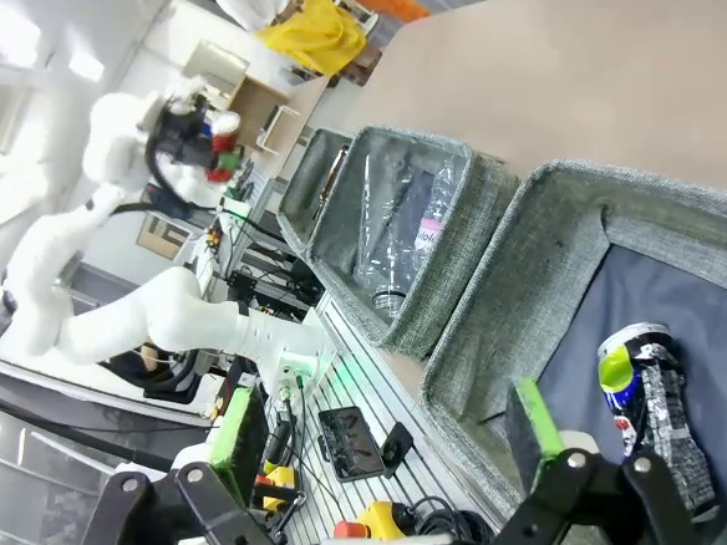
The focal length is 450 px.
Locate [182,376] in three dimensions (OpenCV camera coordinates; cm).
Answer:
(-117.5, 67.1, 272.9)

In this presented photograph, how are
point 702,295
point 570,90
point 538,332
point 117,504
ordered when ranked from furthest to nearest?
point 570,90
point 538,332
point 702,295
point 117,504

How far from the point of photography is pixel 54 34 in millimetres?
2638

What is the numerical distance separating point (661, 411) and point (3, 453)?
12.655ft

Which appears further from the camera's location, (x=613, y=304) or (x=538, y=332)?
(x=538, y=332)

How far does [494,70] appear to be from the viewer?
1.936ft

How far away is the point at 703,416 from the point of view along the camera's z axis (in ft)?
0.711

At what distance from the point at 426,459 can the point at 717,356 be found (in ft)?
1.556

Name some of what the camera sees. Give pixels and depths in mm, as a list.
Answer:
- dark blue can (652,409): 213 mm

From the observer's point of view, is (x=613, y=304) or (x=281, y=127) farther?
(x=281, y=127)

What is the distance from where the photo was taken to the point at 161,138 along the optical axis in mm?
695

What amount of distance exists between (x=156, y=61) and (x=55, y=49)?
1739mm

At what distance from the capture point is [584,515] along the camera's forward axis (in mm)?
87

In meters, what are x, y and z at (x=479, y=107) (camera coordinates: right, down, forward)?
(0.160, -0.229, 0.586)

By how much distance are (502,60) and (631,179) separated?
42.0cm

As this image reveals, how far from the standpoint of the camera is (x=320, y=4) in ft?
7.428

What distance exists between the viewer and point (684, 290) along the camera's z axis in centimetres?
26.1

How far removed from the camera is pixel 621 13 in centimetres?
39.9
